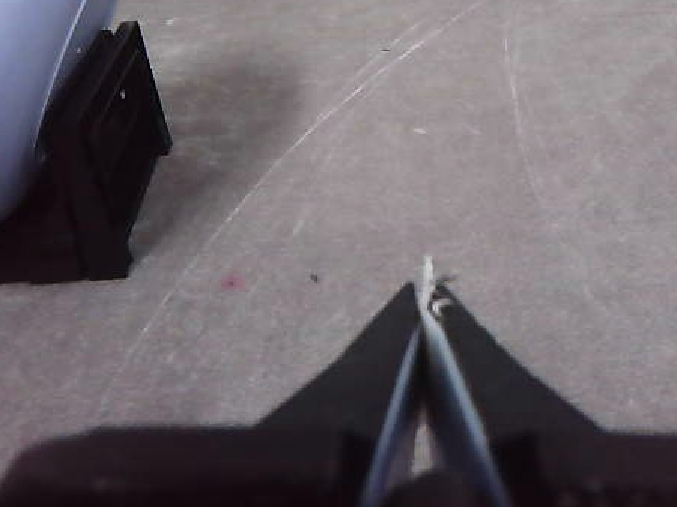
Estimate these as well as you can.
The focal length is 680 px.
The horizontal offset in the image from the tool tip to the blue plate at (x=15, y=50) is 13.9 centimetres left.
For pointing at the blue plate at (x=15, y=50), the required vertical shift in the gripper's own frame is up.
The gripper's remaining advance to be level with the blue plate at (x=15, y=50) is 11.7 centimetres.
